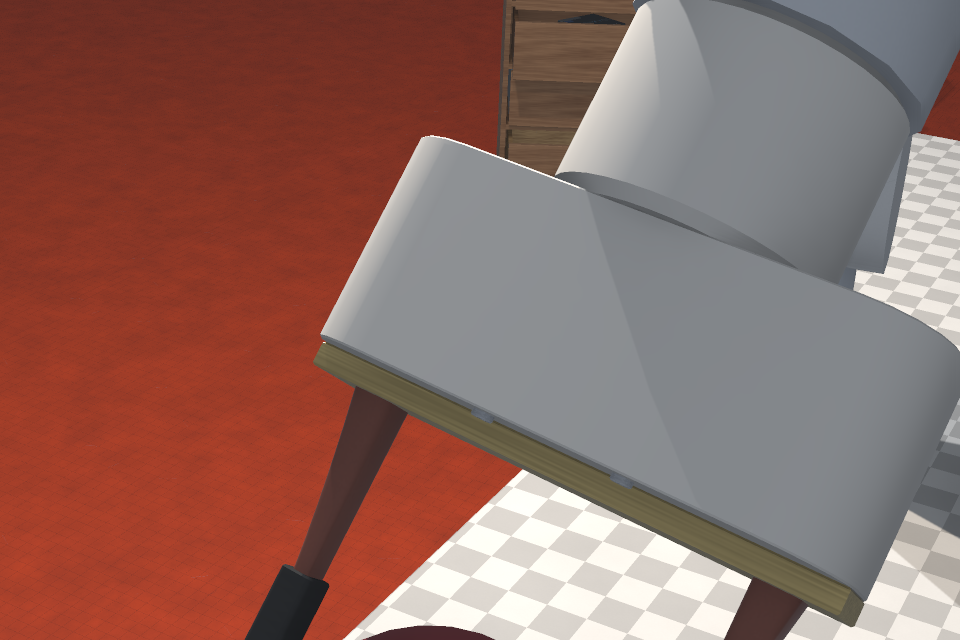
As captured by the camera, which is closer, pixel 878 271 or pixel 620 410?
pixel 620 410

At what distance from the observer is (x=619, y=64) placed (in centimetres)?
32.8

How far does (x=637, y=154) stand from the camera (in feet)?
1.016

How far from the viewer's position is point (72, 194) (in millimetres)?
2961

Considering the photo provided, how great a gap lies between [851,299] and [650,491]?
5.5cm

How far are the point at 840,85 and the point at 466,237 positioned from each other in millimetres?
84

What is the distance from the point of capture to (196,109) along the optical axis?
11.390 feet

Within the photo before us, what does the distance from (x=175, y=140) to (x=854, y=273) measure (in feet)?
8.699

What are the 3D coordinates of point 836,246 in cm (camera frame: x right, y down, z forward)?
(7.5, -1.5, 31.6)

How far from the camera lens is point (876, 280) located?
103.7 cm

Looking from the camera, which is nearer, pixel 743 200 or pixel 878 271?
pixel 743 200

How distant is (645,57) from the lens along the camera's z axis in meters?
0.320

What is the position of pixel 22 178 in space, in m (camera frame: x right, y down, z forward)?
(-0.924, -0.286, 3.029)

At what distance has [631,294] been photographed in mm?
307

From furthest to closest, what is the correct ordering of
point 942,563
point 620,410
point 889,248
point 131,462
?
1. point 131,462
2. point 889,248
3. point 942,563
4. point 620,410

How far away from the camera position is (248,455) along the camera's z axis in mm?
2095

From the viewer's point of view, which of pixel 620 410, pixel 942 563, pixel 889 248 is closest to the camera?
pixel 620 410

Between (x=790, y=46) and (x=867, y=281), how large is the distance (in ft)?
2.482

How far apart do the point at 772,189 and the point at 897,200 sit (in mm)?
498

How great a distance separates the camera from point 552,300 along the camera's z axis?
31.2cm

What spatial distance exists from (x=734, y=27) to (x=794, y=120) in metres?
0.023

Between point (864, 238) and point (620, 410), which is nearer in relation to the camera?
point (620, 410)

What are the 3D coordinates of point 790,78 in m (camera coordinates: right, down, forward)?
(0.063, -0.049, 0.306)
